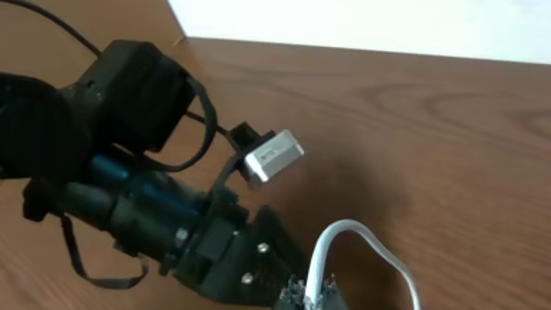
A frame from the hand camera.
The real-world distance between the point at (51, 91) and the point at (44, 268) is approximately 16 inches.
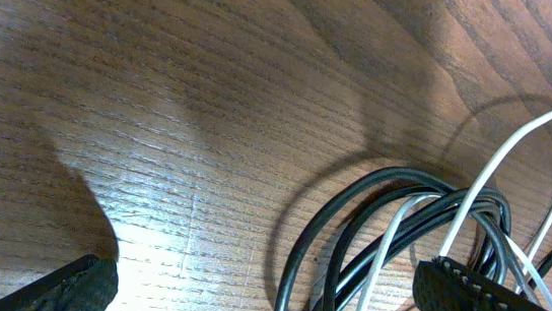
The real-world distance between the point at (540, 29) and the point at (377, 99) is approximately 3 inches.
